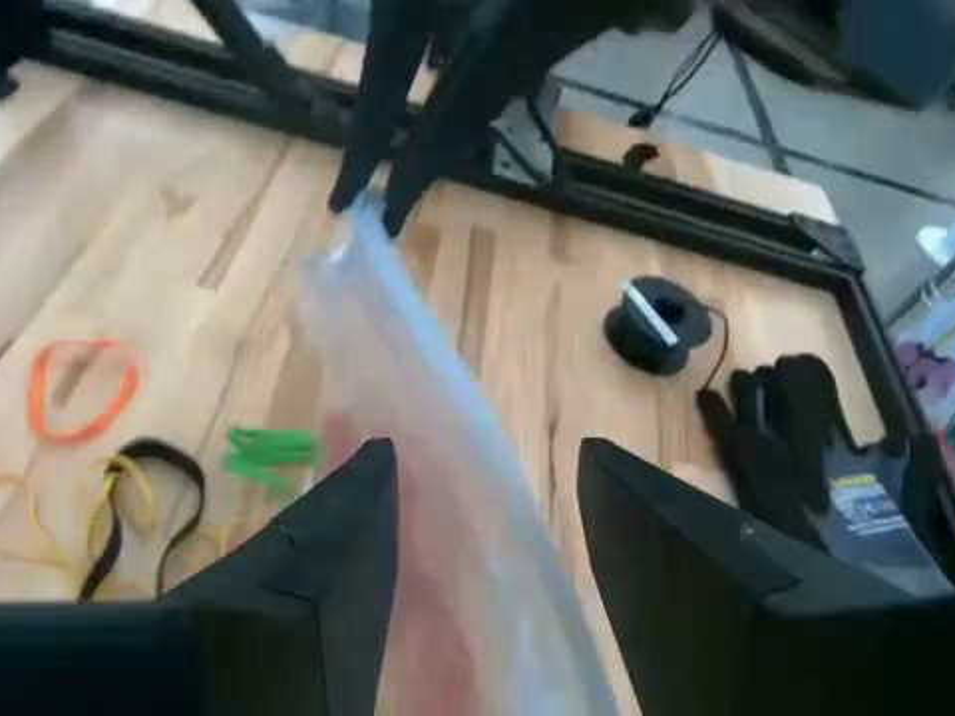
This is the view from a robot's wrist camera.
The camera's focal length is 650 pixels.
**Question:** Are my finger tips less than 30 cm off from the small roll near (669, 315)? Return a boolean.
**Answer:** False

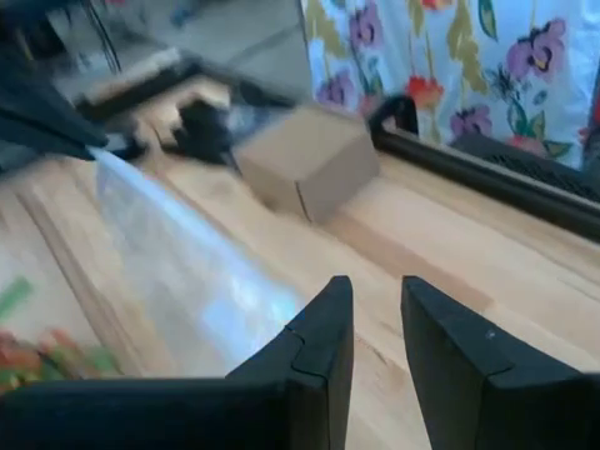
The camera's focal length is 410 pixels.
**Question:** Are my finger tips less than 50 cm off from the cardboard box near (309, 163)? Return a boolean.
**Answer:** True

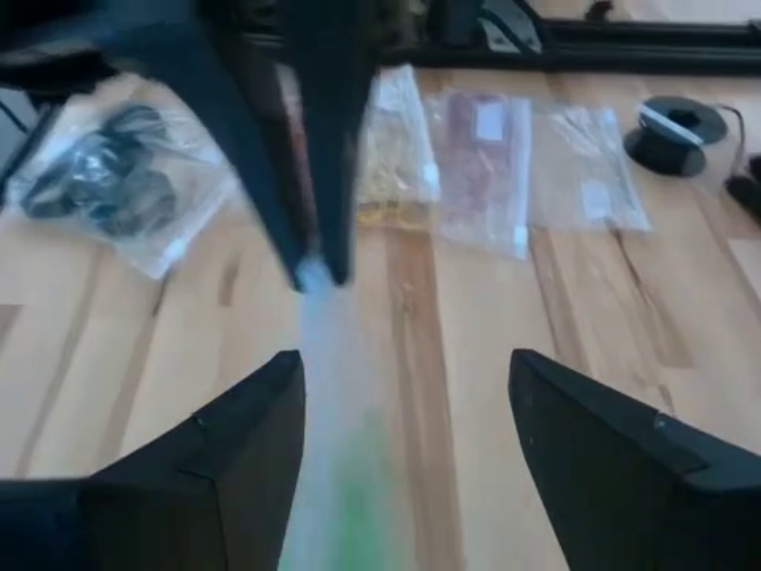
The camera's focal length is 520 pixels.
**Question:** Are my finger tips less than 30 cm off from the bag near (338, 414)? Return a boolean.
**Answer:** True

